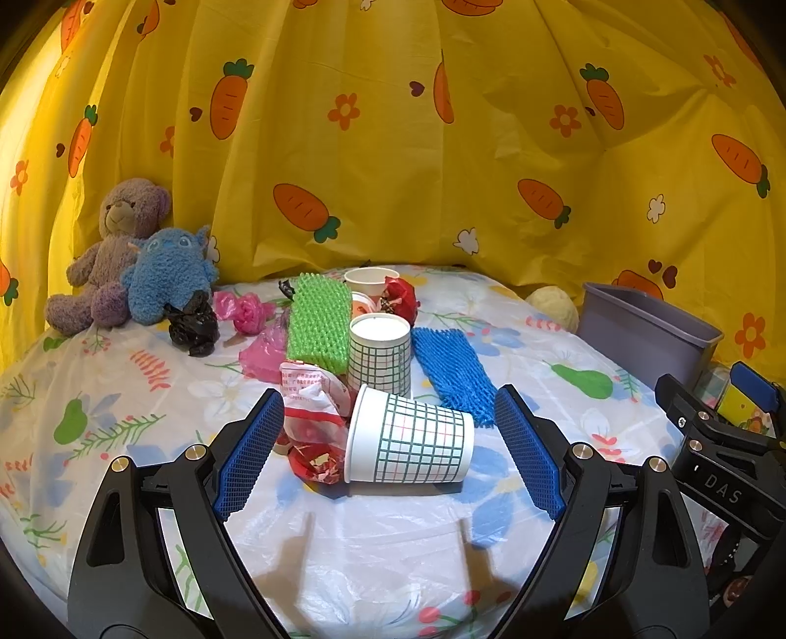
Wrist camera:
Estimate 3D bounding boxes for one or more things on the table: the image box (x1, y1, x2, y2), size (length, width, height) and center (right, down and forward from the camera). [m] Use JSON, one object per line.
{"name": "checkered paper cup", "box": [344, 385, 474, 484], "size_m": [0.079, 0.039, 0.062], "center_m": [0.011, 0.086, 0.183]}

